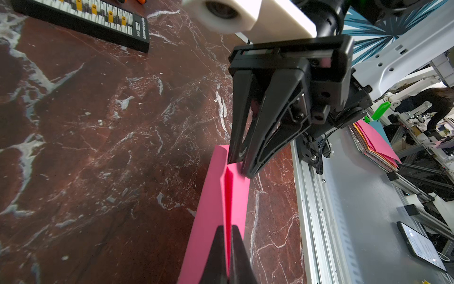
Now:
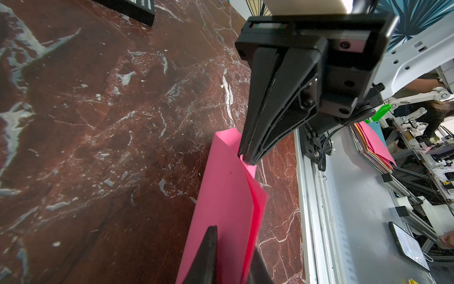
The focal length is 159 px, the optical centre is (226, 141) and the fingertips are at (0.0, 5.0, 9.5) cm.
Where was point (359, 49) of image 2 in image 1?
[327, 65]
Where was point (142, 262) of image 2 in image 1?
[142, 272]
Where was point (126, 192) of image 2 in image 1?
[126, 207]
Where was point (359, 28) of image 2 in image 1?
[324, 48]
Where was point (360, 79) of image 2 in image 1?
[333, 90]
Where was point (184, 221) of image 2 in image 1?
[181, 231]
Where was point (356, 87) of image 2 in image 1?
[331, 97]
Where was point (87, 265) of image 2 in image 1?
[92, 276]
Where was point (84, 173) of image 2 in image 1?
[88, 192]
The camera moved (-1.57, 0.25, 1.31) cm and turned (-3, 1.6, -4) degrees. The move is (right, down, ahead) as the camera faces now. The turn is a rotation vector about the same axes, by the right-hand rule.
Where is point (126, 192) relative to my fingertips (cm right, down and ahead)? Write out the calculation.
Same point in image 1: (126, 207)
Lens distortion: small
Corrected for the turn = (126, 207) rotated by (3, -1.6, 4) degrees = (118, 191)
Shift in x = 118 − 126 = -8 px, too small to triangulate
Depth by eye ≈ 13.8 cm
Right of the camera ≈ -8.7 cm
Down from the camera ≈ 4.2 cm
From the fingertips = (right, down, depth) − fingertips = (-8.7, 4.2, 13.8) − (0.0, 5.0, 9.5) = (-8.7, -0.8, 4.3) cm
If I closed now, would that point be between the fingertips? no
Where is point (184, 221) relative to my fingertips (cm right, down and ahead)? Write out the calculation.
Same point in image 1: (181, 231)
Lens distortion: small
Corrected for the turn = (181, 231) rotated by (3, -1.6, 4) degrees = (172, 218)
Shift in x = 172 − 184 = -12 px
Pixels from centre = 172 − 226 = -54 px
Depth = (focal length × move right − pixels from centre × move ahead) ÷ shift = (159 × (-1.57) − (-54) × 1.31) ÷ (-12) = (-249.63 − (-70.74)) ÷ (-12) = -178.89 ÷ (-12) = 14.9 cm
Right of the camera ≈ -4.0 cm
Down from the camera ≈ 7.0 cm
From the fingertips = (right, down, depth) − fingertips = (-4.0, 7.0, 14.9) − (0.0, 5.0, 9.5) = (-4.0, 2.0, 5.4) cm
If I closed now, would that point be between the fingertips? no
